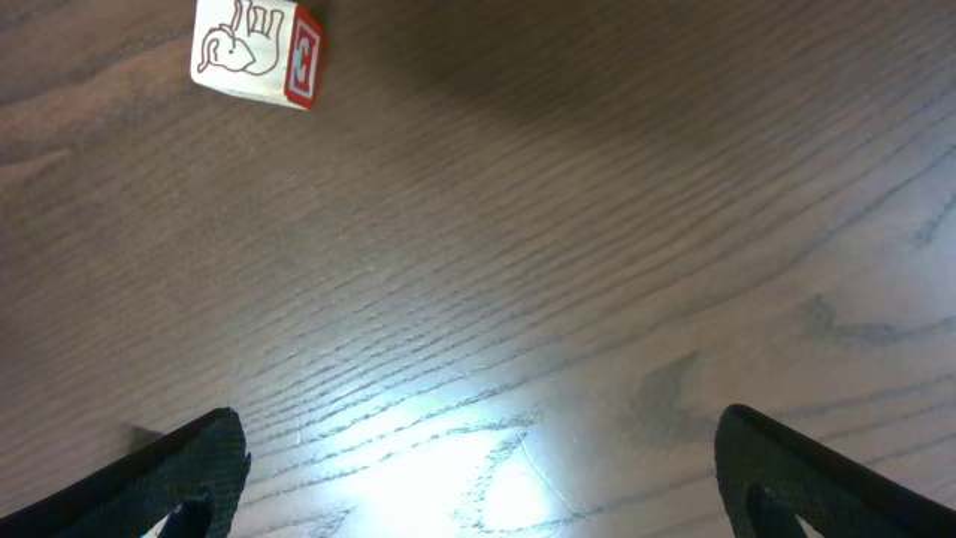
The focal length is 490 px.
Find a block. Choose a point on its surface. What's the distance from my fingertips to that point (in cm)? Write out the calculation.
Where the fingertips would meet: pixel (472, 445), depth: about 9.5 cm
Block: pixel (257, 36), depth: about 15.0 cm
Forward = object depth - fingertip depth = 15.0 - 9.5 = 5.5 cm
Right of the fingertips: about -6.7 cm
Down from the fingertips: about -10.7 cm
Distance = sqrt(forward^2 + right^2 + down^2) = sqrt(5.5^2 + (-6.7)^2 + (-10.7)^2) = 13.8 cm
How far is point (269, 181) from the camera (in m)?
0.186
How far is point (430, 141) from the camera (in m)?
0.185
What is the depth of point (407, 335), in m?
0.197
